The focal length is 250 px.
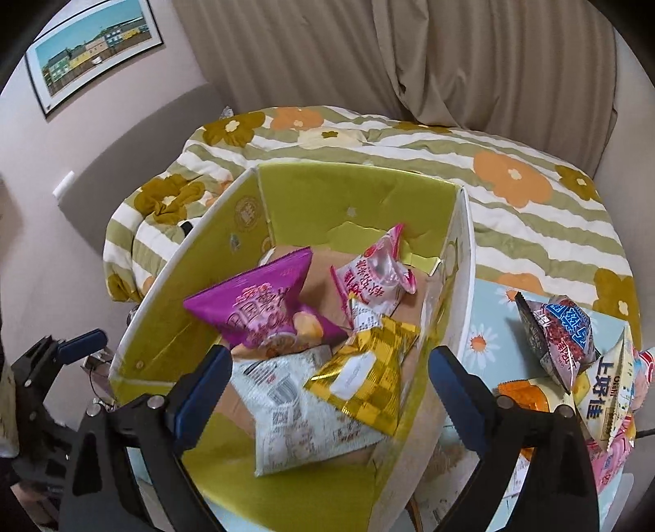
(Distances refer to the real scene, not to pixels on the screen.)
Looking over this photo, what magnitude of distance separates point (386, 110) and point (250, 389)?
1323 mm

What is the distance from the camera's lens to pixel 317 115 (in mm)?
1004

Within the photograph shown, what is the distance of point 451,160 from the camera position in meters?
0.69

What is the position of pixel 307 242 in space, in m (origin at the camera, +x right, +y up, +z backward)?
(-0.030, 0.052, -0.348)

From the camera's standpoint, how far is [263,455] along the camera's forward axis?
0.515ft

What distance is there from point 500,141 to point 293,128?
909mm

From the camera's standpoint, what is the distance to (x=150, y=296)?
0.20m

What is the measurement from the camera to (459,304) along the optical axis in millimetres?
154

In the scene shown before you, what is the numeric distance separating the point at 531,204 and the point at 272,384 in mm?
818

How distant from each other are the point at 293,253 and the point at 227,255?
3.53 inches

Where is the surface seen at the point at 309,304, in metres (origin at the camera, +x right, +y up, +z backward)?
(-0.023, -0.030, -0.304)

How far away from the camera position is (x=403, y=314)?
272 millimetres

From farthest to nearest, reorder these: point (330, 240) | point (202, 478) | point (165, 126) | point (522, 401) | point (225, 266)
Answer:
1. point (165, 126)
2. point (330, 240)
3. point (225, 266)
4. point (522, 401)
5. point (202, 478)

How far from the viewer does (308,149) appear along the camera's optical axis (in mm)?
830

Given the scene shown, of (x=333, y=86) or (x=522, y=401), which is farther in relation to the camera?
(x=333, y=86)

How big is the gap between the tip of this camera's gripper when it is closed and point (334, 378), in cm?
6.5

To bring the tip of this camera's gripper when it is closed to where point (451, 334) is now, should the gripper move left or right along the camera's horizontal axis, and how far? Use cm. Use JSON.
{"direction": "right", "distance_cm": 8.0}

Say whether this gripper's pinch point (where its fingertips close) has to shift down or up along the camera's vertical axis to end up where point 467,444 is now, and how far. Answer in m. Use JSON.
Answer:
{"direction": "down", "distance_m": 0.022}

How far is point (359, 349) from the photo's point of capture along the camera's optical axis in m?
0.20

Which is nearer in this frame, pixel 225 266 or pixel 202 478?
pixel 202 478

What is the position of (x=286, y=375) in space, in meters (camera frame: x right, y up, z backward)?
(-0.035, -0.080, -0.197)

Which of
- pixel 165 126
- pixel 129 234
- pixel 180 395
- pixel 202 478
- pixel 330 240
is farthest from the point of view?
pixel 165 126

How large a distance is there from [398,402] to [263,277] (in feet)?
0.56

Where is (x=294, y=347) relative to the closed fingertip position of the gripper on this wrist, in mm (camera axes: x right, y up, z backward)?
(-32, -24, -92)

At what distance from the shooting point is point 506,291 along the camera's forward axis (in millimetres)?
278

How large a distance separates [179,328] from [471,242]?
29.0 cm

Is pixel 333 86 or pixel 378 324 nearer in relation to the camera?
pixel 378 324
